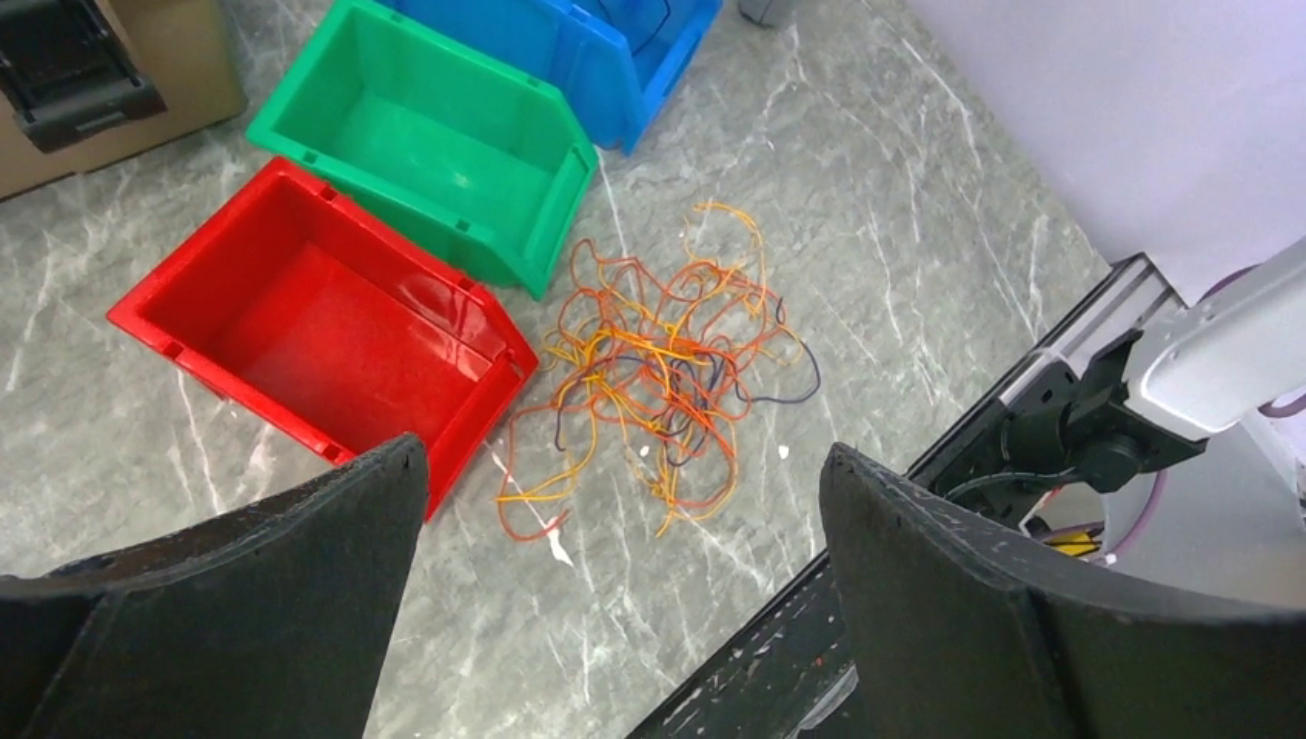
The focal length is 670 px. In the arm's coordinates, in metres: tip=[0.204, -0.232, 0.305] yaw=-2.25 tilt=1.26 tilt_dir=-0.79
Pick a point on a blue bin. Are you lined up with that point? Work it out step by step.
Blue bin: at (610, 46)
Going straight down, the gripper lands at: (491, 554)
Error right in the picture ≈ 0.033 m
Error up in the picture ≈ 0.297 m
Picture right, in the arm's axes = (cos(yaw), sin(yaw)) = (cos(-2.25), sin(-2.25)) = (-0.628, -0.778)
Picture up, in the arm's axes = (-sin(yaw), cos(yaw)) = (0.778, -0.628)
Move = error right × picture right + error up × picture up = 0.033 × (-0.628, -0.778) + 0.297 × (0.778, -0.628) = (0.210, -0.212) m
Target = tip + move = (0.204, -0.232) + (0.210, -0.212) = (0.414, -0.444) m
Length of the move = √(0.210² + (-0.212)²) = 0.298 m
Lined up (within 0.02 m)? 0.298 ≥ 0.02, so no
